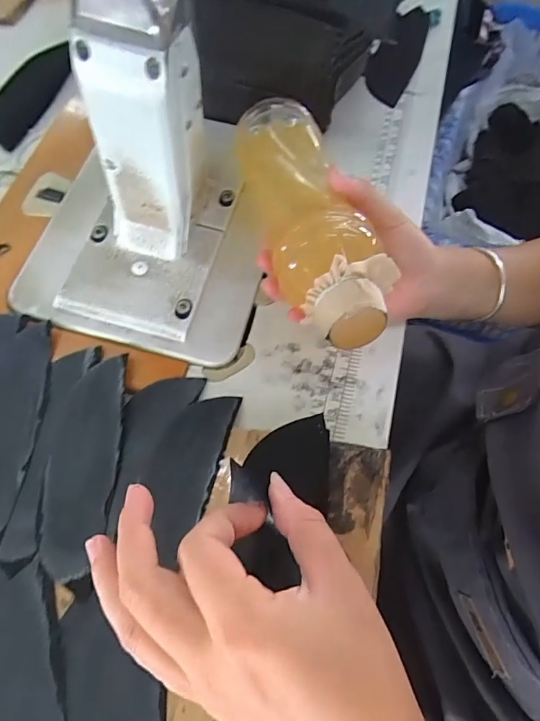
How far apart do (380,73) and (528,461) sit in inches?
18.38

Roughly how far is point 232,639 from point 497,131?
39.09 inches

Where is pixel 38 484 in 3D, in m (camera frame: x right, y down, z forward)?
(-0.150, 0.080, 0.299)

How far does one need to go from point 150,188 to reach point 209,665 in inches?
10.69

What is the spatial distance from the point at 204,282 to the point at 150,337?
2.27 inches

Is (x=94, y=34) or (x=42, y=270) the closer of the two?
(x=94, y=34)

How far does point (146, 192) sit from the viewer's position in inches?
12.22

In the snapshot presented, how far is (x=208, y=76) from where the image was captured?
15.10 inches

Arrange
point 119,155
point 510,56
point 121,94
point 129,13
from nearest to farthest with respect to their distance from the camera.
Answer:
point 129,13
point 121,94
point 119,155
point 510,56

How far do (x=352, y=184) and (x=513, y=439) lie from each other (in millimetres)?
206

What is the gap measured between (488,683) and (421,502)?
0.143 m

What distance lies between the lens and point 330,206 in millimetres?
280

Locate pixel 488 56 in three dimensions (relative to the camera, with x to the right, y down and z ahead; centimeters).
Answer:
(30.1, -41.9, 62.0)

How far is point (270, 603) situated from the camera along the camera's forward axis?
6.41 inches

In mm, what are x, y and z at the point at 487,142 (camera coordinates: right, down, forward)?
(418, -419, 866)

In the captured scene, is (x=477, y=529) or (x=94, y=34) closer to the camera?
(x=94, y=34)

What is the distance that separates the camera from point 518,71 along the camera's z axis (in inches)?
34.70

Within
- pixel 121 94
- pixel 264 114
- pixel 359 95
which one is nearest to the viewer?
pixel 121 94

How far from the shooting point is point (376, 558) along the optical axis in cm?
27.5

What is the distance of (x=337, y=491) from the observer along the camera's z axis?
288mm

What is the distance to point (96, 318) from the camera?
0.339 m

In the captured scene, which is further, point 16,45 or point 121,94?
point 16,45

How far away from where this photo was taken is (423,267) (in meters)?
0.319
